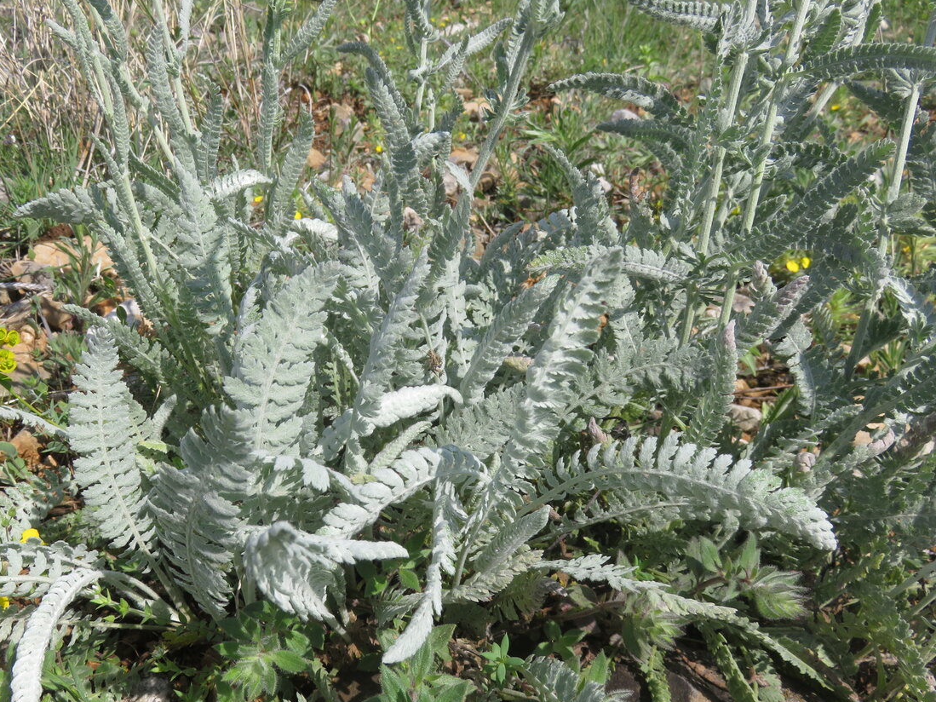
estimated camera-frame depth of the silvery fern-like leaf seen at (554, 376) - 37.3 cm.
